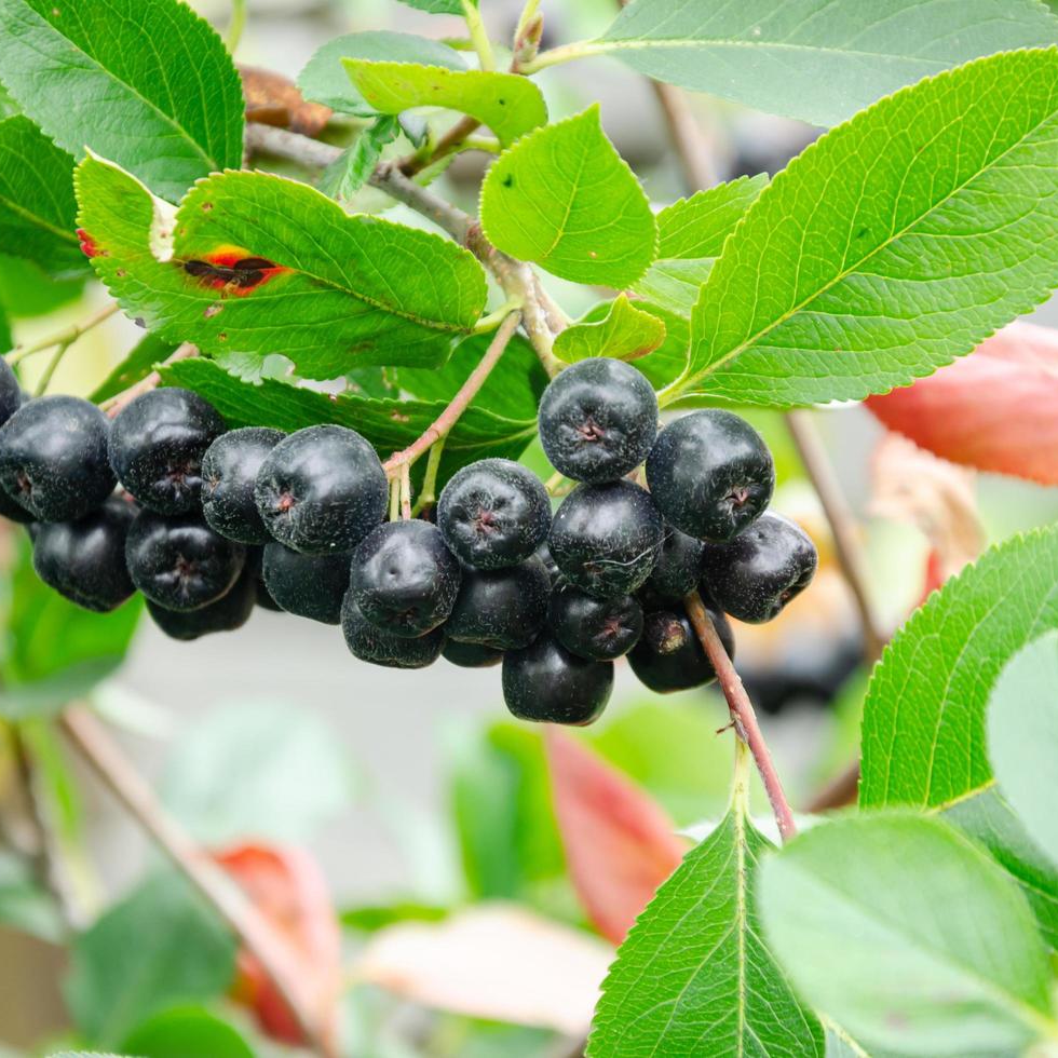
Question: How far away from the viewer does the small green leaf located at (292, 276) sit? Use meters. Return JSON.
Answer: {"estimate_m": 0.165}

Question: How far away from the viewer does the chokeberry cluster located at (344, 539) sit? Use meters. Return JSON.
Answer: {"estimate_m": 0.163}

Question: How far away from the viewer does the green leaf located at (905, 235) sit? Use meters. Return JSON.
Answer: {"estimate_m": 0.162}

